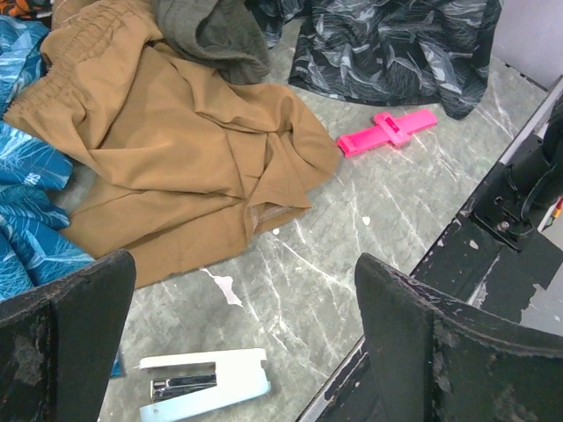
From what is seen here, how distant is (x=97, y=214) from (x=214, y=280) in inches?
5.14

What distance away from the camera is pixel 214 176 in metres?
0.40

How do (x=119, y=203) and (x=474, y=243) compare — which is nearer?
(x=119, y=203)

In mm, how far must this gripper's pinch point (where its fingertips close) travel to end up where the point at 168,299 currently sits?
232

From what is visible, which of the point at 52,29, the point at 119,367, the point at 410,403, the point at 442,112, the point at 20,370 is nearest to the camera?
the point at 20,370

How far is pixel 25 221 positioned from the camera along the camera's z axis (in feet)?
0.96

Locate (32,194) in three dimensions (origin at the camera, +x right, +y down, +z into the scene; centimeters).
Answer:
(-21.3, -1.4, 31.1)

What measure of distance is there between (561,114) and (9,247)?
20.89 inches

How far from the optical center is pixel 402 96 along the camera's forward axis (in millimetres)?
547

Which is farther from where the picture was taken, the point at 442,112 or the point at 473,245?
the point at 442,112

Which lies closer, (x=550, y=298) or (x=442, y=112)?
(x=550, y=298)

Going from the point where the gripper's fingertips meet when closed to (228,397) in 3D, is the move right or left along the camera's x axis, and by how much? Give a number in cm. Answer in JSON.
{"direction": "left", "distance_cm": 2.8}

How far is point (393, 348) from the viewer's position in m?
0.11

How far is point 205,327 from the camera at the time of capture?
0.35 metres

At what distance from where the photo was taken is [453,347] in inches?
2.94

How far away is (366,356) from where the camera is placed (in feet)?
1.20

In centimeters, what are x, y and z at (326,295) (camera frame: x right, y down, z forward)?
(4.5, 8.5, 38.5)

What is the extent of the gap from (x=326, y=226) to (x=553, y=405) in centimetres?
37.0

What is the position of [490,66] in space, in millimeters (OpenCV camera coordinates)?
(342, -237, 639)

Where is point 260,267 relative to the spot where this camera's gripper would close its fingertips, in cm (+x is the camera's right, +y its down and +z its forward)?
(-0.7, 3.9, 23.7)

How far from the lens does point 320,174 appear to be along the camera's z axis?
44.4 cm

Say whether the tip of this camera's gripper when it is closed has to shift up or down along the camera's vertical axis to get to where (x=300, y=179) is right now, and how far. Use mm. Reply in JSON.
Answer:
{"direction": "up", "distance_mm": 53}

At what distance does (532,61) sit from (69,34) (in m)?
0.72

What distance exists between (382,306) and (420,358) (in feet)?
0.09

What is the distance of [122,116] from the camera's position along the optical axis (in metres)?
0.38

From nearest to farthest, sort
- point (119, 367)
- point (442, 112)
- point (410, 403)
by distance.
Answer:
point (410, 403) < point (119, 367) < point (442, 112)

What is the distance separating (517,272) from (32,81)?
1.847 ft
